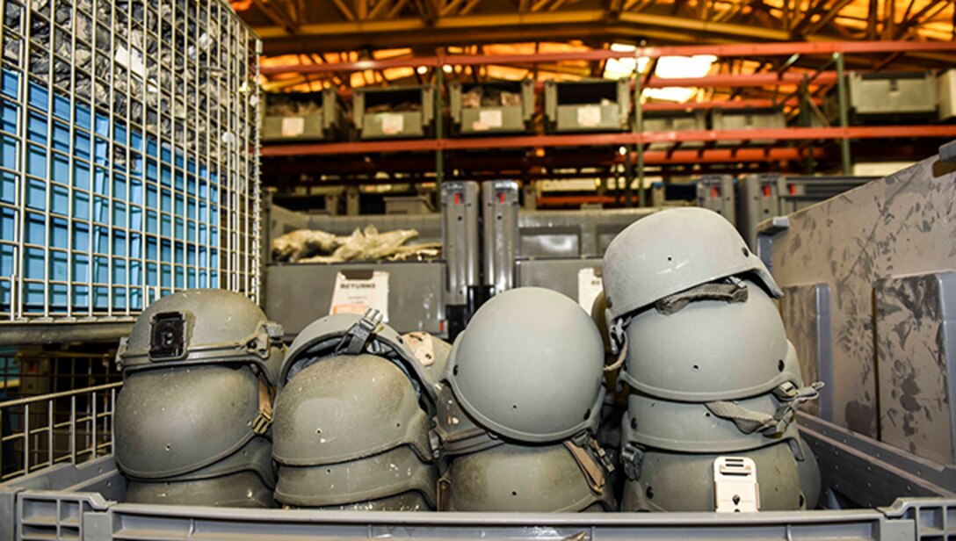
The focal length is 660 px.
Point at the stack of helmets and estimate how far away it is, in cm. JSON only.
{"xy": [704, 371], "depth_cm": 101.6}
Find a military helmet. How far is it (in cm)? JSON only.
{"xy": [698, 479], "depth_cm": 102.5}
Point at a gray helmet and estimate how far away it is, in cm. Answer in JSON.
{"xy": [674, 259], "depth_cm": 103.9}
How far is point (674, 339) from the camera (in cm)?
103.2
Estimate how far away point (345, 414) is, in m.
1.08
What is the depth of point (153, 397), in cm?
109.9
